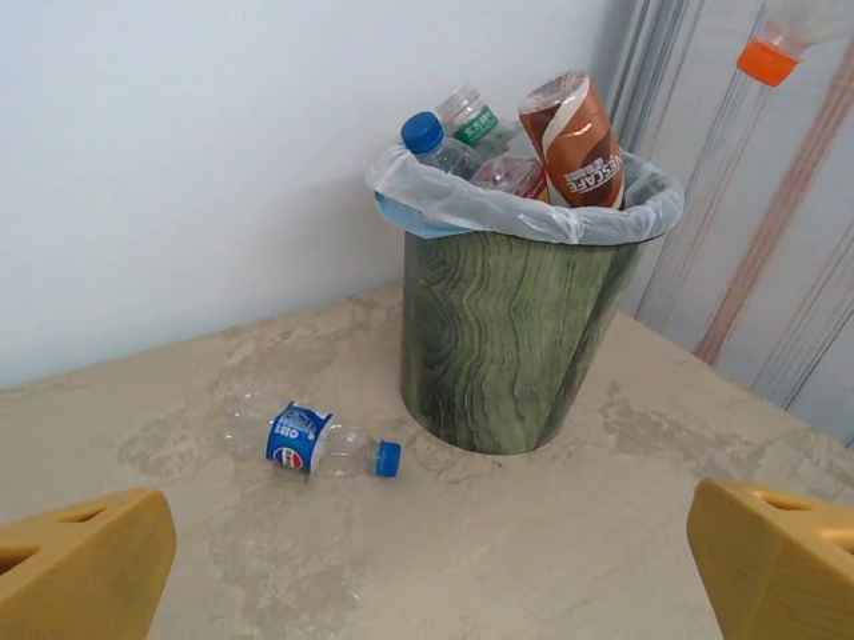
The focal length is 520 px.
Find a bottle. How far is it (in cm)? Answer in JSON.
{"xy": [298, 436], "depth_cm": 44.1}
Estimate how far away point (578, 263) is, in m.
0.377
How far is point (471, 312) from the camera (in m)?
0.420
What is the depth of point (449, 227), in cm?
37.6
